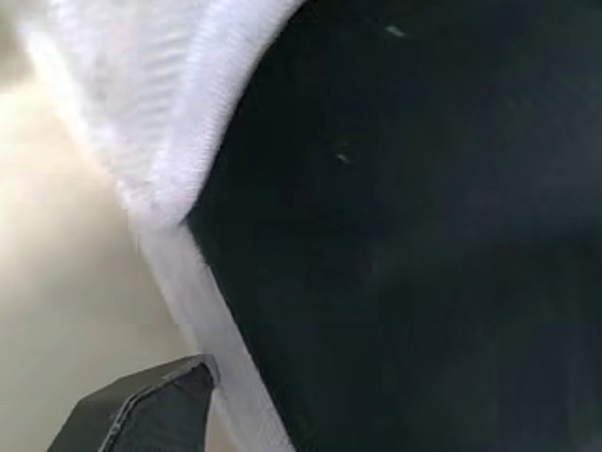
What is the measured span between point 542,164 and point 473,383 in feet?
0.118

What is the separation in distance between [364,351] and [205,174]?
30 mm

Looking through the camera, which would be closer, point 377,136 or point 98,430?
point 98,430

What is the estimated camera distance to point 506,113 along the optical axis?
0.358 feet

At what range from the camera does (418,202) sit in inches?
3.99

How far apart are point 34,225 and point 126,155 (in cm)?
2.6

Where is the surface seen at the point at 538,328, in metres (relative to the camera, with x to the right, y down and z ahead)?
(0.035, 0.015, 0.104)

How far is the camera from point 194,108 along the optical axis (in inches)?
3.47

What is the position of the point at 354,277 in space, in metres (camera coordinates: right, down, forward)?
(0.007, 0.007, 0.096)

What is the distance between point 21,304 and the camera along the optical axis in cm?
11.2

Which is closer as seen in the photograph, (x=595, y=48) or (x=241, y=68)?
(x=241, y=68)

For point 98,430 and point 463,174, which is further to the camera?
point 463,174

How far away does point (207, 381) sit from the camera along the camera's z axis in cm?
9.7

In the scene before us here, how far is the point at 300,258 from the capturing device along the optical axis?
0.312ft

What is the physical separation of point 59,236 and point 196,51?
0.042m

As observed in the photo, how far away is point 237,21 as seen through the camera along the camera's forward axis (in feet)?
0.274

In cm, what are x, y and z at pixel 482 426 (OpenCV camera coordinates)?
(2.5, 2.7, 9.7)

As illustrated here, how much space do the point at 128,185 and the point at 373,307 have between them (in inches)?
1.37

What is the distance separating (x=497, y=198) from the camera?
10.6 cm

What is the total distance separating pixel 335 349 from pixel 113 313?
37 millimetres

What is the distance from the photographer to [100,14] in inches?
3.45
